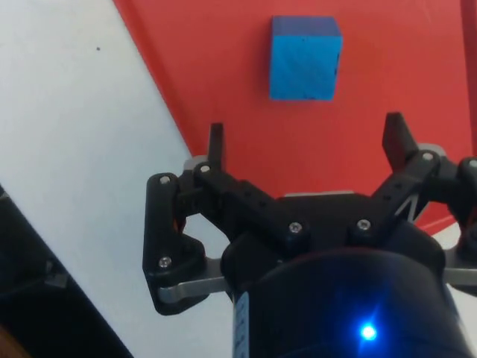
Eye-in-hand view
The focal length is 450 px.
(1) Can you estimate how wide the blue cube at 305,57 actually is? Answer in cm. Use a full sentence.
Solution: The blue cube at 305,57 is approximately 4.9cm in width.
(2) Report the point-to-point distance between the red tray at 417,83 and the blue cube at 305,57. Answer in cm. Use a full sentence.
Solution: Measured point to point, the red tray at 417,83 and the blue cube at 305,57 are 12.5cm apart.
